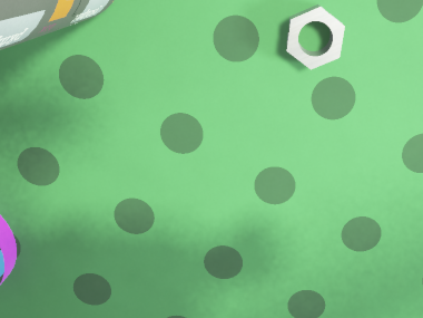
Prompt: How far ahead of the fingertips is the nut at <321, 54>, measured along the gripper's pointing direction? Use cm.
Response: Estimated 16.0 centimetres.

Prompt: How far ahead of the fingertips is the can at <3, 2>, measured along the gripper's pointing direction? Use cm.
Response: Estimated 5.1 centimetres.

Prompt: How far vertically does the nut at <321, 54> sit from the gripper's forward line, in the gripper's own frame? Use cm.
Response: A correction of 4.0 centimetres up.

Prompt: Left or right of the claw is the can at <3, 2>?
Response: Left, judging by the image.

